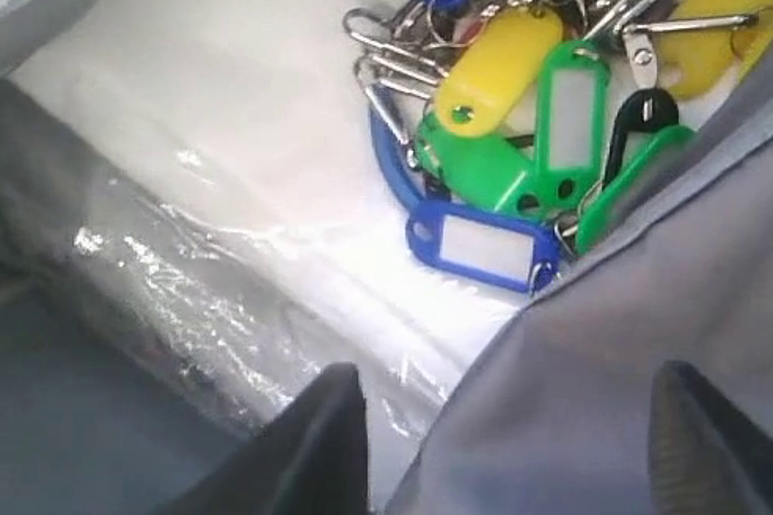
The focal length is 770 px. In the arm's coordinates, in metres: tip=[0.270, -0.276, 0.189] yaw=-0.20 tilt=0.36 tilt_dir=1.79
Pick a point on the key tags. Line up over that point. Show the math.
Key tags: pixel (574, 120)
Where the gripper would land: (547, 331)
Offset right in the image ≈ 0.004 m
Offset up in the image ≈ 0.055 m
Image right, in the arm's axes = (cos(yaw), sin(yaw)) = (cos(-0.20), sin(-0.20)) = (0.980, -0.199)
Image up, in the arm's axes = (-sin(yaw), cos(yaw)) = (0.199, 0.980)
Move = offset right × image right + offset up × image up = 0.004 × (0.980, -0.199) + 0.055 × (0.199, 0.980) = (0.015, 0.053) m
New position = tip + move = (0.270, -0.276) + (0.015, 0.053) = (0.285, -0.223) m
Distance to move = √(0.015² + 0.053²) = 0.055 m
Already lined up (within 0.02 m)? 0.055 ≥ 0.02, so no
